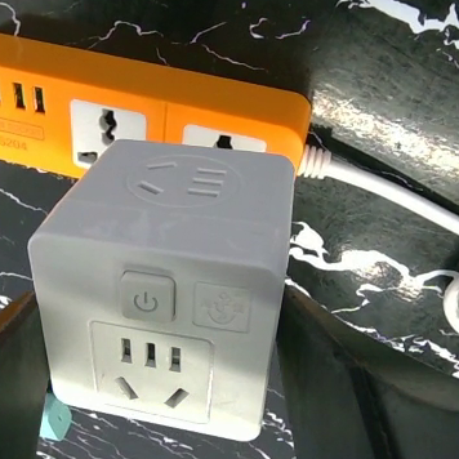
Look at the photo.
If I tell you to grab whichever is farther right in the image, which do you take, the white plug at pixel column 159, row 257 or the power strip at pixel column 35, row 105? the white plug
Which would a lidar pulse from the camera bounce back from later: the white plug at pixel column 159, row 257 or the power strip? the power strip
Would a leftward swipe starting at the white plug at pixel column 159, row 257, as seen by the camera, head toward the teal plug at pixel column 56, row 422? yes
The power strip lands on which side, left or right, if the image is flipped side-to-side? right
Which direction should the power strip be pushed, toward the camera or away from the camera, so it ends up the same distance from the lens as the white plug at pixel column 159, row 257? toward the camera
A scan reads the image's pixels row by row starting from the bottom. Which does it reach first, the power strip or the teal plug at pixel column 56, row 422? the teal plug
